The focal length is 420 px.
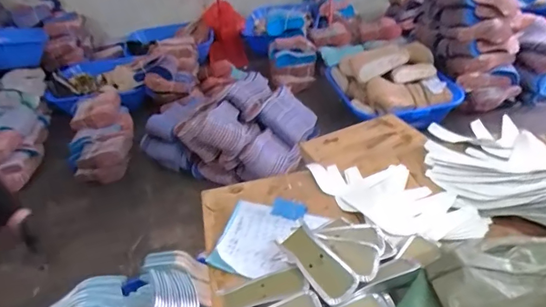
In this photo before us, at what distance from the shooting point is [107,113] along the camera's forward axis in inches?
80.58

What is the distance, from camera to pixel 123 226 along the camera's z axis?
1.77 m

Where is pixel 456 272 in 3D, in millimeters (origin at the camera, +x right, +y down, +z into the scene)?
(198, 129, 460)

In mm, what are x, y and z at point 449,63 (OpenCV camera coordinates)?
(866, -439, 2127)

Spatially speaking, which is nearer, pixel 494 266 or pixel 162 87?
pixel 494 266

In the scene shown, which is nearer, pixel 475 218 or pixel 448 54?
pixel 475 218

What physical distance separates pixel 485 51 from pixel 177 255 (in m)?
1.72

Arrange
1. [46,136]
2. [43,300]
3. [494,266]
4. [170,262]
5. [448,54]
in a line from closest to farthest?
[494,266]
[170,262]
[43,300]
[448,54]
[46,136]

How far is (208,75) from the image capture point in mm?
2507

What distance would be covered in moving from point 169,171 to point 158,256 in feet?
2.55

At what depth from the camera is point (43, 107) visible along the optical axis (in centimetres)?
229.4

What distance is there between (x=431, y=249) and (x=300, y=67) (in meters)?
2.14

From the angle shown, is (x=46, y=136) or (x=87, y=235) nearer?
(x=87, y=235)

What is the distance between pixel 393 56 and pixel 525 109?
2.490 ft

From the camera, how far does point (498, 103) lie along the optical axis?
2102 mm

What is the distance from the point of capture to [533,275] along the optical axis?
17.68 inches

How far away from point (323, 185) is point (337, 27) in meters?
2.31

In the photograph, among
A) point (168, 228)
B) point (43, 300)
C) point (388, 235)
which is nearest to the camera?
point (388, 235)

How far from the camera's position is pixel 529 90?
84.69 inches

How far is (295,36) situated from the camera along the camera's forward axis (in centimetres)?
253.9

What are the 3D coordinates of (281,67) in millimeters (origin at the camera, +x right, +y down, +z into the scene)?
(47, -521, 2580)

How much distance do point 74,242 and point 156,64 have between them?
1031mm

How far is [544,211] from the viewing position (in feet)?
1.92
